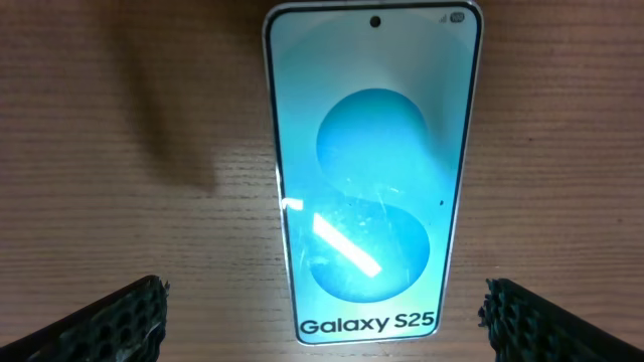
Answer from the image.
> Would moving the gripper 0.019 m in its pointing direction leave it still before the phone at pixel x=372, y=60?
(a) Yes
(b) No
a
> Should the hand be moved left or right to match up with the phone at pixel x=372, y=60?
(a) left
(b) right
b
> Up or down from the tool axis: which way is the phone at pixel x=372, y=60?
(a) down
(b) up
b
